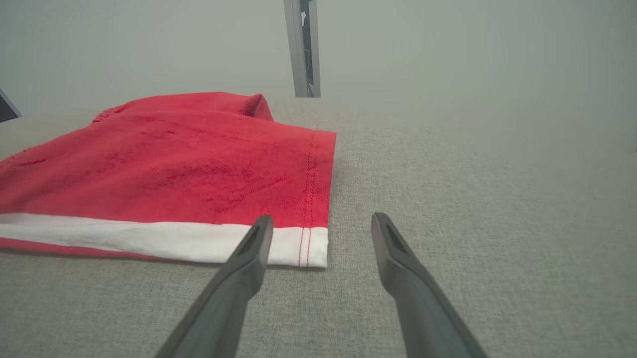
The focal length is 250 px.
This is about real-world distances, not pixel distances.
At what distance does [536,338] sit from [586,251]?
77mm

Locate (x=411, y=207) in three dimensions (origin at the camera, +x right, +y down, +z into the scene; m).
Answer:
(0.068, 0.006, 0.180)

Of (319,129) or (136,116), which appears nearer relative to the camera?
(136,116)

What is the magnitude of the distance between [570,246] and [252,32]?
0.680 m

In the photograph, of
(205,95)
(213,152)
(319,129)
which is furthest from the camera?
(319,129)

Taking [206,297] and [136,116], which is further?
[136,116]

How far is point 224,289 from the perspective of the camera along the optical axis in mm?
68

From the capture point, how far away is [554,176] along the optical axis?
0.656ft

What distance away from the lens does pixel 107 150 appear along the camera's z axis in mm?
171

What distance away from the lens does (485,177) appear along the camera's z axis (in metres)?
0.203

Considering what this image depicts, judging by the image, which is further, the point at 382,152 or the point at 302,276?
the point at 382,152

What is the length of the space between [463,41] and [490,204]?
0.550 m

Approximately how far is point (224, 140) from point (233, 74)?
56.9 centimetres

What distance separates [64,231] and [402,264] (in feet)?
0.698

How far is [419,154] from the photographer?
0.230 m

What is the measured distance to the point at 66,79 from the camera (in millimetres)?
682

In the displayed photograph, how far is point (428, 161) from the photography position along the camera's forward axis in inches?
8.74

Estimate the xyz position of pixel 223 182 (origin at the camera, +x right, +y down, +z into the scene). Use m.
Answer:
(-0.066, -0.011, 0.171)

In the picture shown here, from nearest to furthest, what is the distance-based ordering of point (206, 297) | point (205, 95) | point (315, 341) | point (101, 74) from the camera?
point (206, 297)
point (315, 341)
point (205, 95)
point (101, 74)

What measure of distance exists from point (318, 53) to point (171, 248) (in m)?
0.596

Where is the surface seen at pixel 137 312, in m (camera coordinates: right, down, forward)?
(-0.103, 0.065, 0.136)

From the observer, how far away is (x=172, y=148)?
0.175m

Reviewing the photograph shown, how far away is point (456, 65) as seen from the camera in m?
0.577
